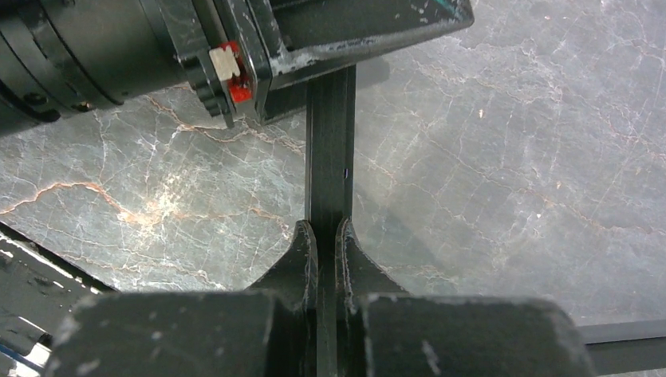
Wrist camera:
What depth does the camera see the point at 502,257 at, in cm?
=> 23.1
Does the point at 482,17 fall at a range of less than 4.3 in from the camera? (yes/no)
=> No
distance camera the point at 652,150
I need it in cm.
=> 23.4
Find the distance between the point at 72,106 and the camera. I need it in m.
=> 0.120
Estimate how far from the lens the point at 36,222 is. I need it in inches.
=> 8.2
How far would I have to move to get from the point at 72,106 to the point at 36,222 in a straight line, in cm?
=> 13.5
